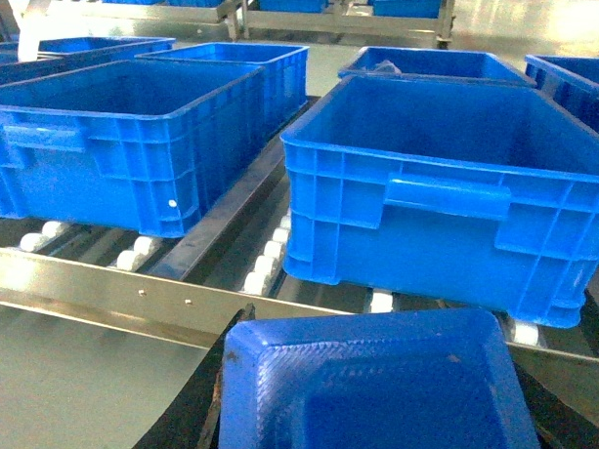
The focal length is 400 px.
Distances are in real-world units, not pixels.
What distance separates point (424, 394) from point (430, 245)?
1.133 ft

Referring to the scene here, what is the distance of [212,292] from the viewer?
41.5 cm

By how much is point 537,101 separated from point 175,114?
52.9 cm

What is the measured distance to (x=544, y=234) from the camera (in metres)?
0.351

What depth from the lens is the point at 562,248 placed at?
0.352 metres

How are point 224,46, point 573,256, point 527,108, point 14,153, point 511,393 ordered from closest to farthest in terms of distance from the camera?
point 511,393, point 573,256, point 14,153, point 527,108, point 224,46

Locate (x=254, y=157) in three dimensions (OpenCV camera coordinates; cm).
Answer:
(-8.8, -13.1, 77.9)

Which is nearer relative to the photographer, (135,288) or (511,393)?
(511,393)

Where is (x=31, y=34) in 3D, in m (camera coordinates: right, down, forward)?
(-0.543, -0.387, 0.822)

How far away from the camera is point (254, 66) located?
2.618 ft

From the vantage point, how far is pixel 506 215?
33.0 cm

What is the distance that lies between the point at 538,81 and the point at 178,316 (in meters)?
0.977

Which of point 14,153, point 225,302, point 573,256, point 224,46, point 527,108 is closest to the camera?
point 573,256

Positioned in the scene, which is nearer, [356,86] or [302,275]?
[302,275]

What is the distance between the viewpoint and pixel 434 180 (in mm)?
345

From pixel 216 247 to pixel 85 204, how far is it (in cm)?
18.9

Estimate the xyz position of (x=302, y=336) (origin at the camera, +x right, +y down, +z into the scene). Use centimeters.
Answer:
(0.0, 1.8, 6.4)

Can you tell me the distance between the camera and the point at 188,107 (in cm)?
48.3

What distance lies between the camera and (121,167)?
0.478 metres

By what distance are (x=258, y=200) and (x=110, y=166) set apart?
0.228 metres

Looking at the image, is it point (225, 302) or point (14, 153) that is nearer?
point (225, 302)

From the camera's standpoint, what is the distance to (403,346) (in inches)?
2.46

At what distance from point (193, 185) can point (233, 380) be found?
1.602 ft
